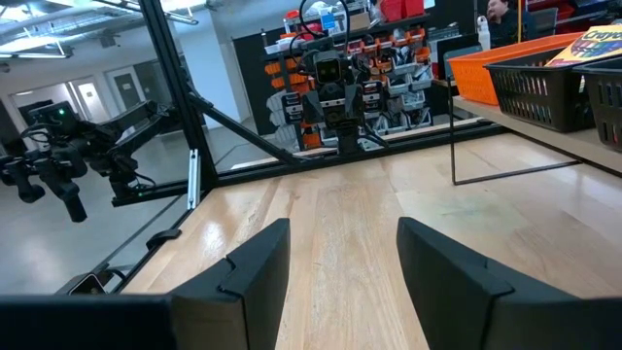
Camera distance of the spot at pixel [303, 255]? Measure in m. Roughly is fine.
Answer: 0.44 metres, roughly.
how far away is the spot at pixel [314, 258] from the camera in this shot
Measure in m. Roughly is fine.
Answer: Its depth is about 0.42 metres.
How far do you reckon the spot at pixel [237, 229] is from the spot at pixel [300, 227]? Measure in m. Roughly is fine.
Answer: 0.12 metres or so.
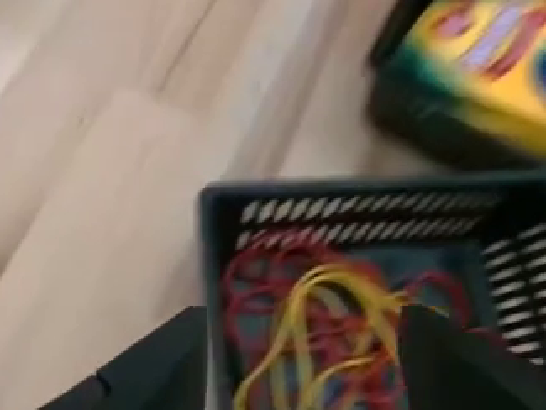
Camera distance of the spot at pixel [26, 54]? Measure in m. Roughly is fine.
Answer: 0.27 metres, roughly.
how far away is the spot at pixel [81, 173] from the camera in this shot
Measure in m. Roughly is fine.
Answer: Its depth is about 0.25 metres.
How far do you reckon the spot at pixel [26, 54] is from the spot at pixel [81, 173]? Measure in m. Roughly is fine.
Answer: 0.07 metres or so.
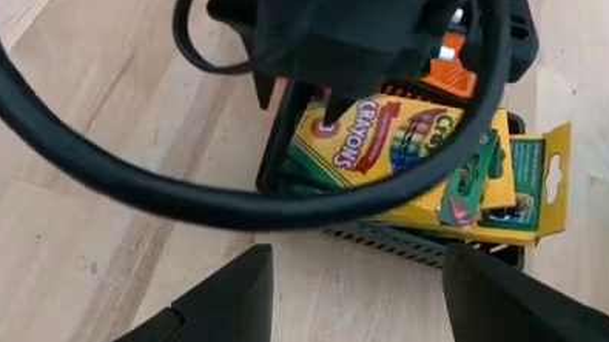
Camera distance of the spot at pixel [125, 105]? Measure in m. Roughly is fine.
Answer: 0.32 metres, roughly.
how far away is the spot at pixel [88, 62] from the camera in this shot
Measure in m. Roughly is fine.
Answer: Its depth is about 0.33 metres.
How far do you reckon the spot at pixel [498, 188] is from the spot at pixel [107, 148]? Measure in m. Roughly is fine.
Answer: 0.23 metres or so.
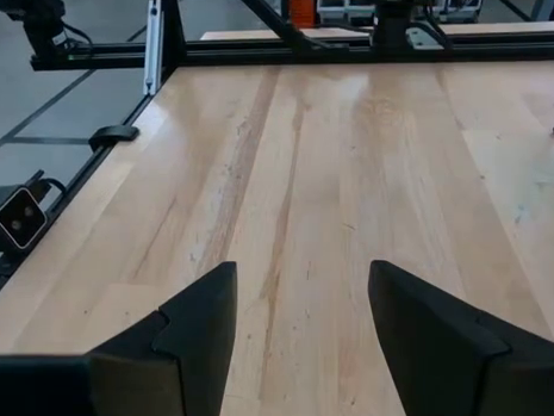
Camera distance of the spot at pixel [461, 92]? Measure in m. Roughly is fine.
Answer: 0.54 metres, roughly.
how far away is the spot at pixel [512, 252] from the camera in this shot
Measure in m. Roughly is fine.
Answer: Its depth is about 0.32 metres.
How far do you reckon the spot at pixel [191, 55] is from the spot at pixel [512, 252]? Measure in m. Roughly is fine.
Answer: 0.57 metres or so.
